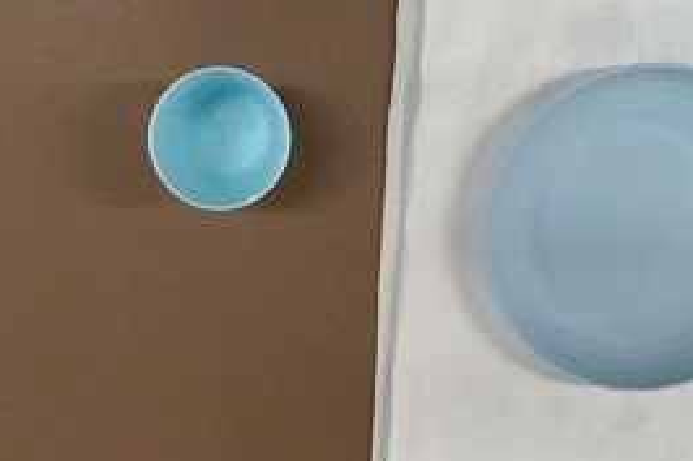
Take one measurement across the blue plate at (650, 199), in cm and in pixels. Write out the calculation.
Actual size ≈ 19.5 cm
Opposite edges: (648, 66), (648, 386)
Apparent size = 386 − 66 = 320 px
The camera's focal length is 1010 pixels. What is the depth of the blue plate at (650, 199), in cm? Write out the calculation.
Depth = focal length × actual size ÷ apparent size = 1010 × 19.5 ÷ 320 = 61.5 cm
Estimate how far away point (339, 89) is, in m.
0.614
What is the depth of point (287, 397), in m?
0.647
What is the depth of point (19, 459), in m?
0.660
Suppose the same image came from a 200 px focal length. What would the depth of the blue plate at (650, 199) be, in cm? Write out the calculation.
Depth = focal length × actual size ÷ apparent size = 200 × 19.5 ÷ 320 = 12.2 cm
